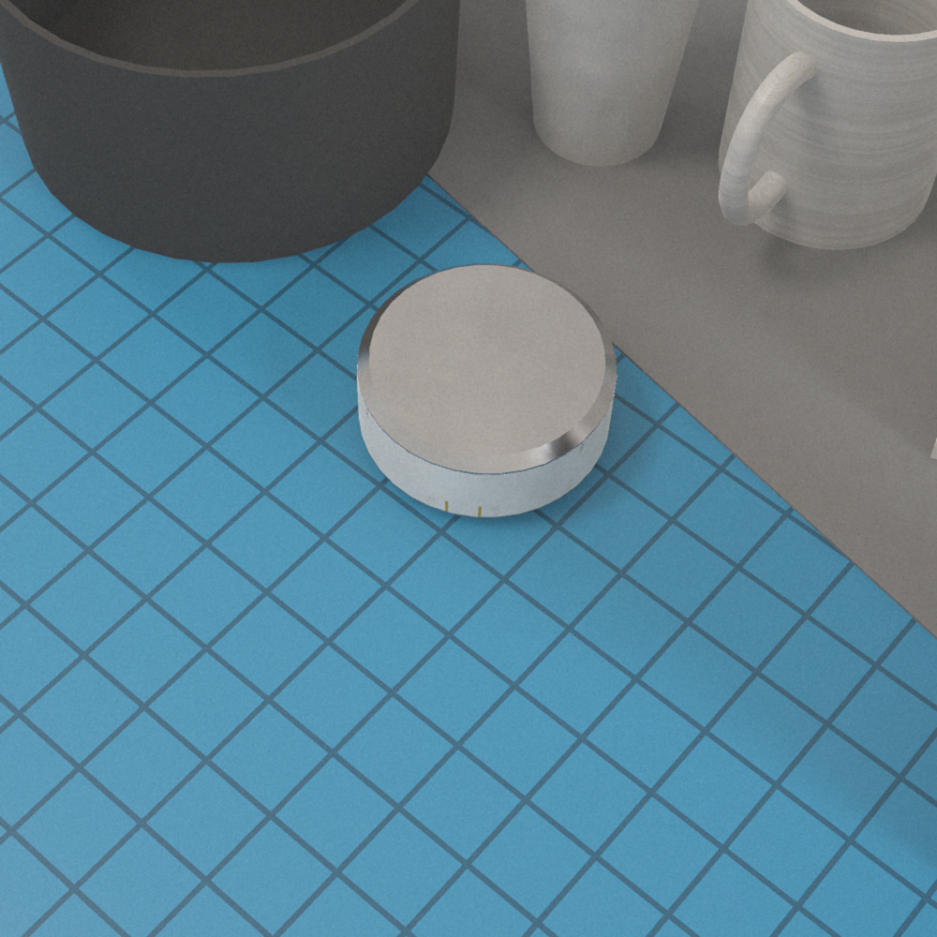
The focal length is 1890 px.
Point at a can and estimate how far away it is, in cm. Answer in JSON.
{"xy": [485, 390], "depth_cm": 60.7}
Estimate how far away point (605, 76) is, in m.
0.660
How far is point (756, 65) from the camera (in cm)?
64.3
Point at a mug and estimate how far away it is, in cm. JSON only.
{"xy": [831, 120], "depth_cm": 63.3}
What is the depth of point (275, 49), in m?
0.730
